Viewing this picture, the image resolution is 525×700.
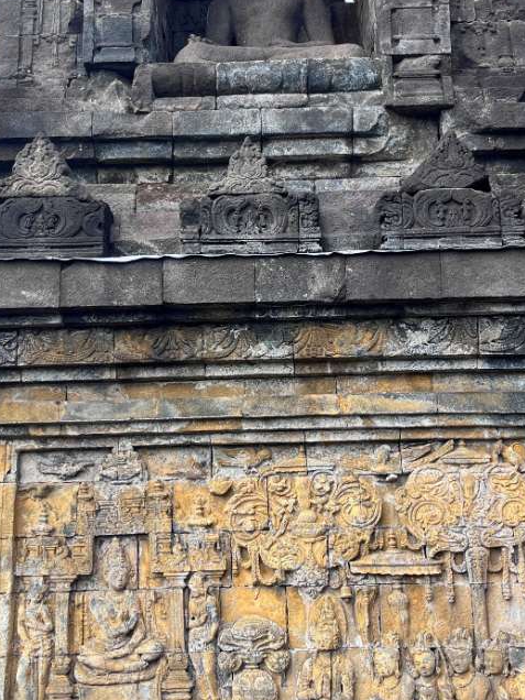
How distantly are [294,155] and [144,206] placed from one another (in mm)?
1343

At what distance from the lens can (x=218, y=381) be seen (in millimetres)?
6283

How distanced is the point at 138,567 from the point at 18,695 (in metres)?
1.09

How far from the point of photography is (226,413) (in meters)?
6.25

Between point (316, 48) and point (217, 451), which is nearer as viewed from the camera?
point (217, 451)

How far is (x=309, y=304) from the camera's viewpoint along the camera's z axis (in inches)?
234

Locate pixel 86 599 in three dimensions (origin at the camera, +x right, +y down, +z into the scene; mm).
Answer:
(-1178, 1664, 6239)

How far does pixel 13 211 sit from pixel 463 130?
12.4 feet

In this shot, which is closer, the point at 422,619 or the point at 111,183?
the point at 422,619

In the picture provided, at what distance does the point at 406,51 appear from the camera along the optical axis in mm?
7899

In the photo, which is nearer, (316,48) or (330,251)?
(330,251)

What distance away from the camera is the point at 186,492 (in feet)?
20.8

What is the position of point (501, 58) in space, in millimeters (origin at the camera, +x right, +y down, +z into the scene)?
(2179, -2655, 8224)

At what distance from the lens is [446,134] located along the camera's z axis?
6682 millimetres

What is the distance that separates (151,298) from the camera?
19.4ft

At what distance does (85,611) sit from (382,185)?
4.03 metres

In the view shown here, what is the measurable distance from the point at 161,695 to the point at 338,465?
189 centimetres

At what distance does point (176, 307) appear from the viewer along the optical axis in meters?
5.95

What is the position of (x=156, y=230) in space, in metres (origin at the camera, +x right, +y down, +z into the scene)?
(-0.82, -0.92, 7.07)

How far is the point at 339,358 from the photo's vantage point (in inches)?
242

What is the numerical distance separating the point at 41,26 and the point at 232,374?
15.0 feet
